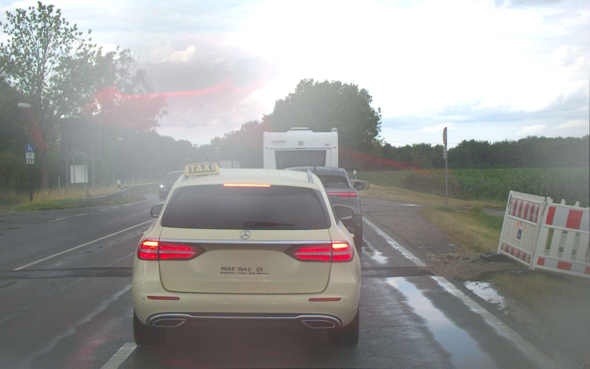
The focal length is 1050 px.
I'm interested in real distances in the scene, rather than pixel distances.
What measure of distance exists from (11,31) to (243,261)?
196 feet

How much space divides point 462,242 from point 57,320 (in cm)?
1260

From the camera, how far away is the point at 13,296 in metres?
12.4

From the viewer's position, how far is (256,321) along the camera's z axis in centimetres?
749

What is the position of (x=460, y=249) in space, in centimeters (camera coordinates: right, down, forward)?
(321, 131, 2014)

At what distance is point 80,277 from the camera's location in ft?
47.7

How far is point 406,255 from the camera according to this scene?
18249mm

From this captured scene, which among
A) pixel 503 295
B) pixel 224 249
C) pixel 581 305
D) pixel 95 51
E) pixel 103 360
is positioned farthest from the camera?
pixel 95 51

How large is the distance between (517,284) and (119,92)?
2173 inches

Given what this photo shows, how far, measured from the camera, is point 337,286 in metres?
7.64

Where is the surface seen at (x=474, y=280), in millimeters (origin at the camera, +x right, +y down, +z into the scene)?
(2505, 1363, 14497)

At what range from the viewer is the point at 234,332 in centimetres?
761

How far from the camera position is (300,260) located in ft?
25.0

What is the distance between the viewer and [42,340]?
30.3ft

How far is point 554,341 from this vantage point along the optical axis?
31.1 ft

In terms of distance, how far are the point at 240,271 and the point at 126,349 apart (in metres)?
1.03

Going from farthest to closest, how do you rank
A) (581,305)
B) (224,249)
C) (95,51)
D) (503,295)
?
(95,51) → (503,295) → (581,305) → (224,249)

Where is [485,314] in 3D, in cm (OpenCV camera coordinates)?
(199, 137, 1086)

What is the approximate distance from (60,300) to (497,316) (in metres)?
4.89

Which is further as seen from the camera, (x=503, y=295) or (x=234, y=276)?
(x=503, y=295)

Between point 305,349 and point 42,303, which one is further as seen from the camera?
point 42,303

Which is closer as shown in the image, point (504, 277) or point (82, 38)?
point (504, 277)

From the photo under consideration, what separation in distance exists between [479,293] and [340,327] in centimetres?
568
